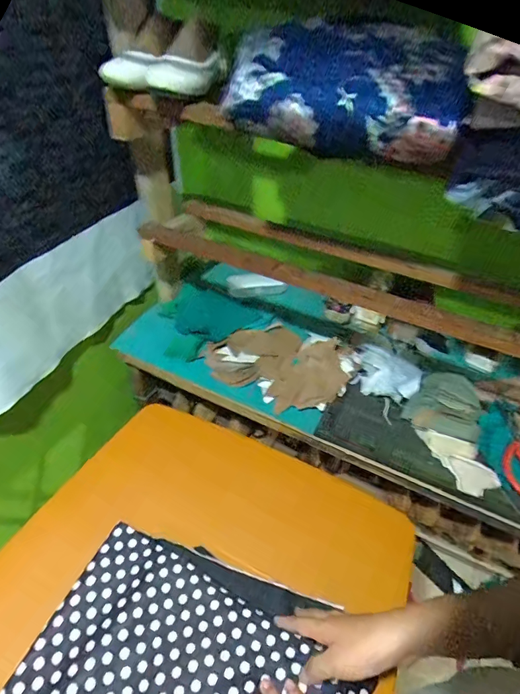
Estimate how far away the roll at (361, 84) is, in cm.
51.7
